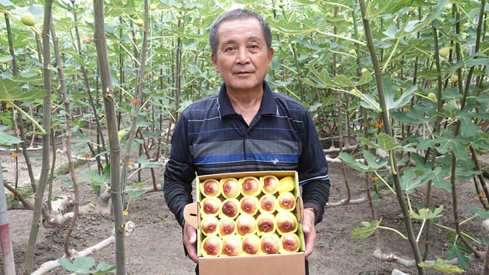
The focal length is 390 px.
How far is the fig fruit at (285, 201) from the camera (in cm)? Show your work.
Opposite edges: (277, 201), (295, 201)
Actual span ≈ 5.4 cm
Span in the image = 295 - 277 = 18 px
Depth = focal length × actual span / span in the image = 390 × 5.4 / 18 = 117.0 cm
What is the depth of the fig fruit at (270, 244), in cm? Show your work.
Opposite edges: (270, 233), (270, 254)
Actual span ≈ 5.6 cm
Span in the image = 254 - 233 = 21 px
Depth = focal length × actual span / span in the image = 390 × 5.6 / 21 = 104.0 cm
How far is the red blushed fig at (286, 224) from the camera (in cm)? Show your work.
Opposite edges: (281, 212), (281, 234)
Actual span ≈ 6.5 cm
Span in the image = 234 - 212 = 22 px
Depth = focal length × actual span / span in the image = 390 × 6.5 / 22 = 115.2 cm
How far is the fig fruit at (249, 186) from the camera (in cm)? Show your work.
Opposite edges: (251, 176), (251, 195)
Actual span ≈ 5.8 cm
Span in the image = 195 - 176 = 19 px
Depth = focal length × actual span / span in the image = 390 × 5.8 / 19 = 119.1 cm
